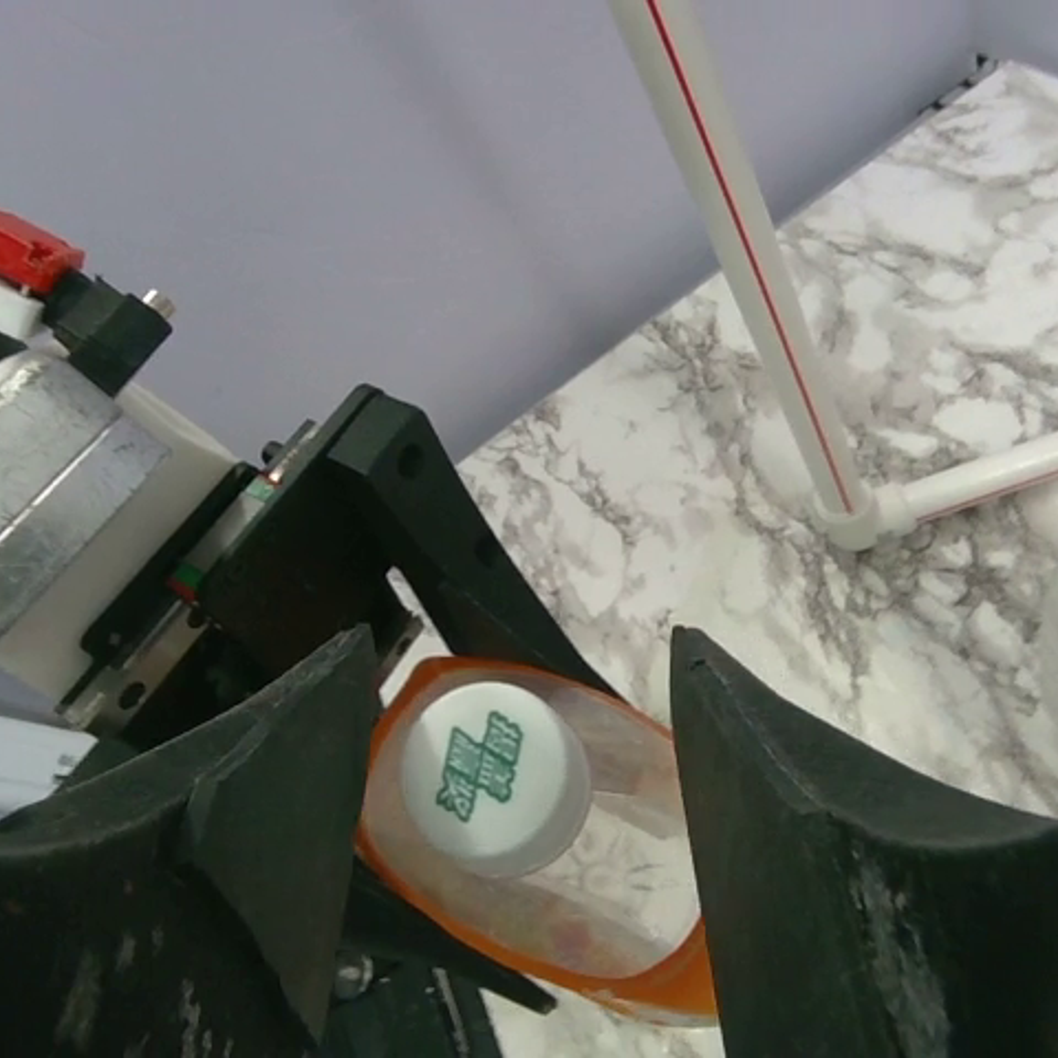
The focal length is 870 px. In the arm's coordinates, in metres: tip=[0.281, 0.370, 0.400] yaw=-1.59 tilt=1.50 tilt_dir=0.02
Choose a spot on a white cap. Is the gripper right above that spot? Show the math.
White cap: at (494, 772)
Going straight down, the gripper lands at: (632, 752)
Error right in the image ≈ -0.009 m
Error up in the image ≈ -0.018 m
Image right, in the arm's axes = (cos(yaw), sin(yaw)) = (cos(-1.59), sin(-1.59)) = (-0.019, -1.000)
Image up, in the arm's axes = (-sin(yaw), cos(yaw)) = (1.000, -0.019)
Move = error right * image right + error up * image up = -0.009 * (-0.019, -1.000) + (-0.018) * (1.000, -0.019) = (-0.018, 0.009) m
Goal = tip + move = (0.281, 0.370) + (-0.018, 0.009) = (0.263, 0.379) m
Distance to move = sqrt((-0.018)^2 + 0.009^2) = 0.02012 m
Lined up (within 0.02 m)? 0.02012 >= 0.02, so no
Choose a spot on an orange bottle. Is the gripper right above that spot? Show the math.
Orange bottle: at (525, 805)
Going straight down, the gripper lands at: (632, 752)
Error right in the image ≈ -0.005 m
Error up in the image ≈ -0.023 m
Image right, in the arm's axes = (cos(yaw), sin(yaw)) = (cos(-1.59), sin(-1.59)) = (-0.019, -1.000)
Image up, in the arm's axes = (-sin(yaw), cos(yaw)) = (1.000, -0.019)
Move = error right * image right + error up * image up = -0.005 * (-0.019, -1.000) + (-0.023) * (1.000, -0.019) = (-0.023, 0.005) m
Goal = tip + move = (0.281, 0.370) + (-0.023, 0.005) = (0.258, 0.375) m
Distance to move = sqrt((-0.023)^2 + 0.005^2) = 0.024 m
Lined up (within 0.02 m)? 0.024 >= 0.02, so no
